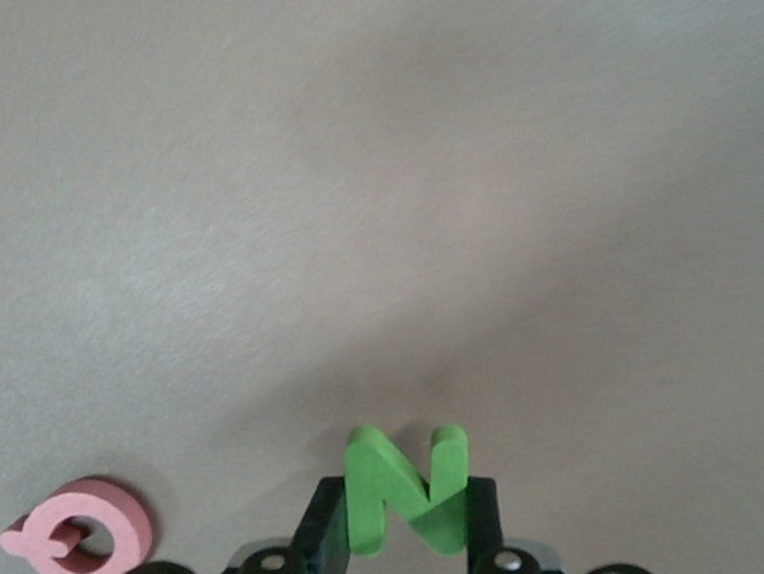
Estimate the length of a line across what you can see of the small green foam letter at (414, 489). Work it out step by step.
Physical size ≈ 2.9 cm
Edges: (346, 491), (465, 489)
Apparent size = √((465 − 346)² + (491 − 489)²) = 119 px
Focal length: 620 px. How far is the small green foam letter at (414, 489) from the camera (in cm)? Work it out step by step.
Depth = focal length × physical size / apparent size = 620 × 2.9 / 119 = 15.1 cm
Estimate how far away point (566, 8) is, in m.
0.15
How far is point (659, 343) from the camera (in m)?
0.17
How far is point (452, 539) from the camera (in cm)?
15.7
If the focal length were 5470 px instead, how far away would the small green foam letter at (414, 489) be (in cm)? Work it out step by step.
Depth = focal length × physical size / apparent size = 5470 × 2.9 / 119 = 133.3 cm
